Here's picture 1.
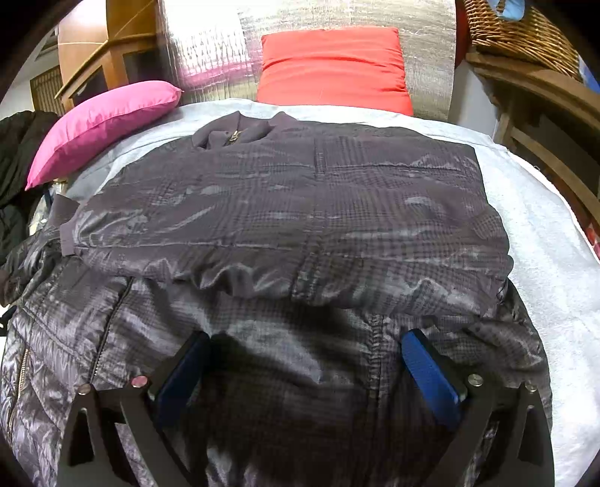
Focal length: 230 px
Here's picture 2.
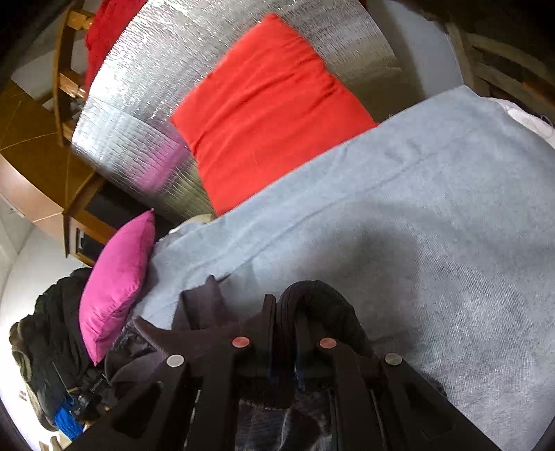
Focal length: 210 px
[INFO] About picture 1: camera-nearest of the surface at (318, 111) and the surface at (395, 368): the surface at (395, 368)
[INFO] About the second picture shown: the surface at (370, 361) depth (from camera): 7 cm
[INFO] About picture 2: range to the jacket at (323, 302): 12 cm
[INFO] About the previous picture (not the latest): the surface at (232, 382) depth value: 10 cm
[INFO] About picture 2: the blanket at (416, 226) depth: 16 cm
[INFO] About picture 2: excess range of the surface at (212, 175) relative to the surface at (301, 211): 17 cm
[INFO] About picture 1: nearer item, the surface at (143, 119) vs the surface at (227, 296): the surface at (227, 296)
